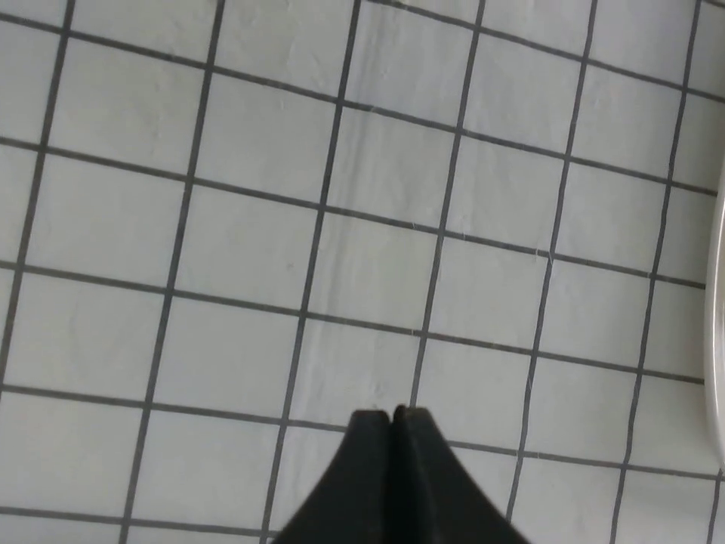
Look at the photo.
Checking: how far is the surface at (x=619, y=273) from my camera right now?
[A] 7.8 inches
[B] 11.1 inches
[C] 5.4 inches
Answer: B
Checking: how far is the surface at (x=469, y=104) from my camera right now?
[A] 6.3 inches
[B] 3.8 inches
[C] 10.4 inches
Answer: C
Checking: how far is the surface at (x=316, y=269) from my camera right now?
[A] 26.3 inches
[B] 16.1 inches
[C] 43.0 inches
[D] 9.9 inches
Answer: D
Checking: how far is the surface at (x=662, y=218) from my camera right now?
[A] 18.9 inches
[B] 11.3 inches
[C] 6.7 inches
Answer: B
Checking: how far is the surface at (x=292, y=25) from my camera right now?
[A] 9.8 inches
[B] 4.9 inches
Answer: A
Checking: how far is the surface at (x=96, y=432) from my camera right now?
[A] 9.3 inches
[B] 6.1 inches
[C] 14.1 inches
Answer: A
